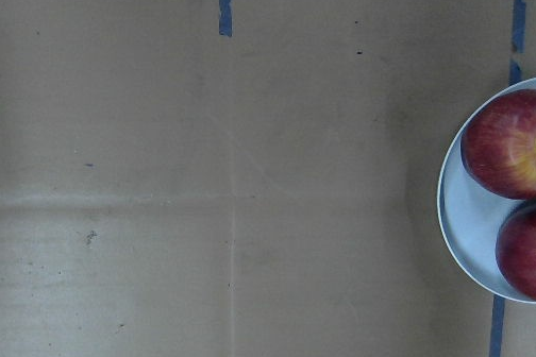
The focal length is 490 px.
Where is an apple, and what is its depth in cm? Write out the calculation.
Position in the image: (501, 145)
Edges: (501, 96), (501, 196)
Span in the image = 196 - 96 = 100 px
Actual span ≈ 7.2 cm
Depth = focal length · actual span / span in the image = 490 · 7.2 / 100 = 35.3 cm
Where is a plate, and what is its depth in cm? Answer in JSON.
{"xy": [472, 214], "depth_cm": 40.7}
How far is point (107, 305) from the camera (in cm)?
43.2
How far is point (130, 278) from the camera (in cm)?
42.8
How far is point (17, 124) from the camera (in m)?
0.409
